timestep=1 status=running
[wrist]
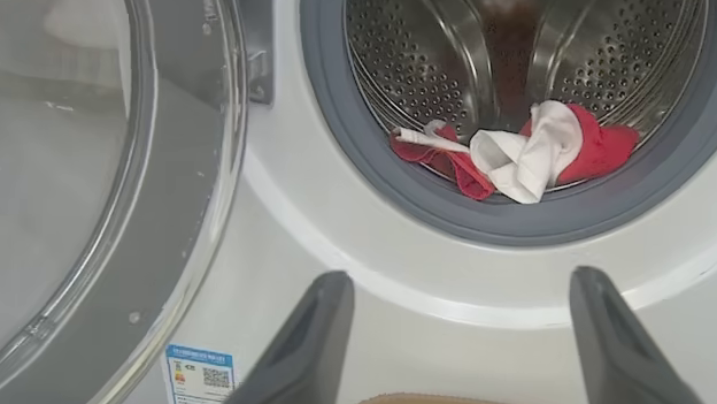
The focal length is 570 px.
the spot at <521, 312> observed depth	0.489m
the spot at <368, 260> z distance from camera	0.495m
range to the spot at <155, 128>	0.305m
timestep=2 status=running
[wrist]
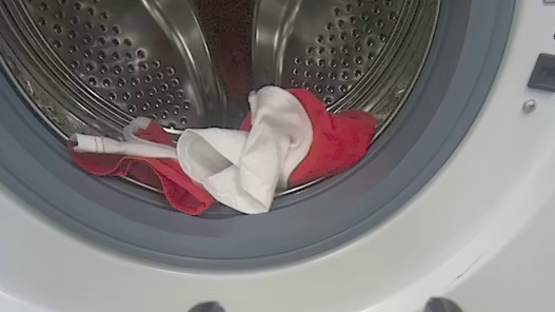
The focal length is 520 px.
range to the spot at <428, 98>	0.334m
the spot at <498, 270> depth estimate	0.360m
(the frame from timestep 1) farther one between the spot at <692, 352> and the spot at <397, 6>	the spot at <397, 6>
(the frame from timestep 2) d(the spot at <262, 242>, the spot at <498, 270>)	0.176m
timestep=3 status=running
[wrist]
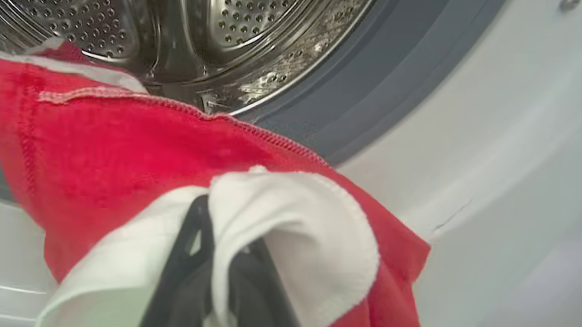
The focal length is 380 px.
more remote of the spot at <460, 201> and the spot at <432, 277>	the spot at <432, 277>
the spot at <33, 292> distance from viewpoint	0.207m
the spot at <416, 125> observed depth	0.204m
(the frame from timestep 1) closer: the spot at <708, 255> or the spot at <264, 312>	the spot at <708, 255>
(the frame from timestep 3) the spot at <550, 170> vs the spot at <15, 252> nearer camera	the spot at <15, 252>
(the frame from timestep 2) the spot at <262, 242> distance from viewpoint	0.354m
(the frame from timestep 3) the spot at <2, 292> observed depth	0.196m
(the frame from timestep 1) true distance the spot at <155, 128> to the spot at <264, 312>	0.259m
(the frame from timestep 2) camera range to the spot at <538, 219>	0.341m
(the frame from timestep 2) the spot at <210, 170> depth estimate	0.399m
